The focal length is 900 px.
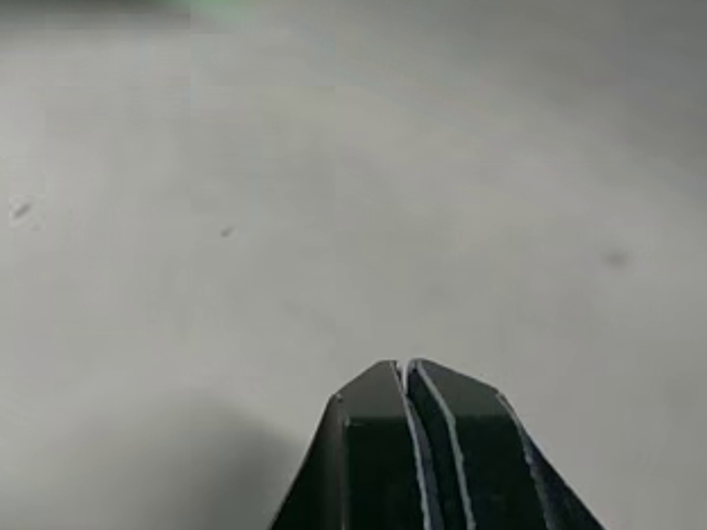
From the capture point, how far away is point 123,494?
0.385 ft

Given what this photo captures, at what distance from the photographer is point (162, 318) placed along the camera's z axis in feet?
0.45

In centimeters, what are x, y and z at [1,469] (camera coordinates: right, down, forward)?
(-4.7, 2.7, 11.7)

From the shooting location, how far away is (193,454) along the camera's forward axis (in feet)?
0.41

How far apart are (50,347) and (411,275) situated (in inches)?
2.35

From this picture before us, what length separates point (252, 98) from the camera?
172 mm

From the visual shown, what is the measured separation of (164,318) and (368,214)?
4.2 cm

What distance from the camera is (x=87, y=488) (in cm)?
11.7

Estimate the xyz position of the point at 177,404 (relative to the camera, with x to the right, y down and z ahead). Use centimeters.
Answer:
(-2.6, 2.0, 12.9)

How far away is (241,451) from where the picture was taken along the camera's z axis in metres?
0.12

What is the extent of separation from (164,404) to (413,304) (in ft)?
0.15

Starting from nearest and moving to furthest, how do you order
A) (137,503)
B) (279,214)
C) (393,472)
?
(393,472) → (137,503) → (279,214)

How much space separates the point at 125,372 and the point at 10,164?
0.05 m

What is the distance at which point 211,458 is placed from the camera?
123 mm

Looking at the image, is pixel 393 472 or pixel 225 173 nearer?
pixel 393 472

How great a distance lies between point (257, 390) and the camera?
0.435ft

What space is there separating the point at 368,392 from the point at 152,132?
9.7 cm

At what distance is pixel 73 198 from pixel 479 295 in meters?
0.07

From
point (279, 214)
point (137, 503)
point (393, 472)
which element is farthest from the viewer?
point (279, 214)

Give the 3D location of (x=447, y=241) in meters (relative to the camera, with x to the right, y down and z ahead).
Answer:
(0.017, -0.004, 0.159)

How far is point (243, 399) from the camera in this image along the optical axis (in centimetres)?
13.1

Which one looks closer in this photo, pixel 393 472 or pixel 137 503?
pixel 393 472
